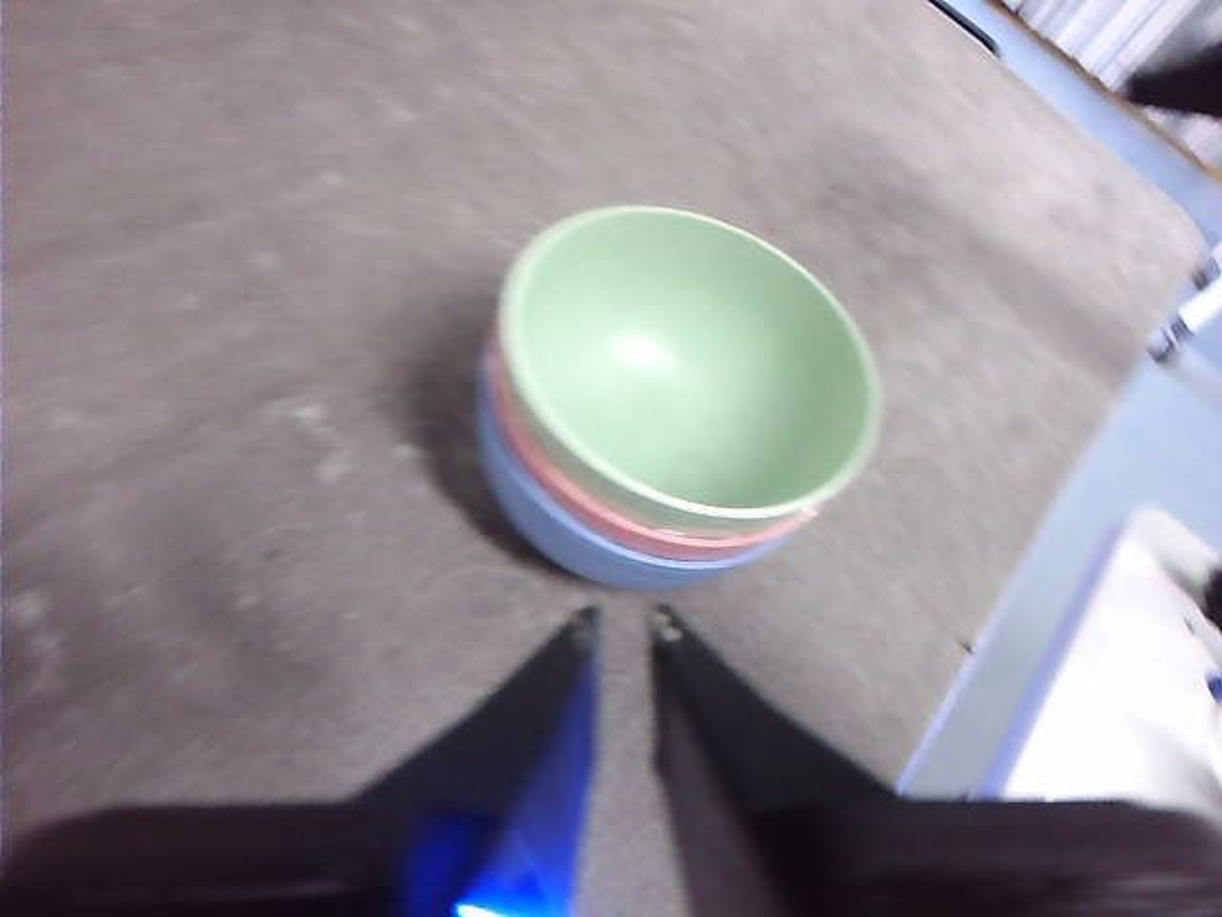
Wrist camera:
**Question:** Quick one: is the green bowl located at (694, 377) under 200 mm wide? Return JSON.
**Answer:** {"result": true}

**Question:** Depth-wise, the blue bowl located at (545, 524) or the green bowl located at (694, 377): which comes first? Return JSON.
**Answer:** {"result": "blue bowl"}

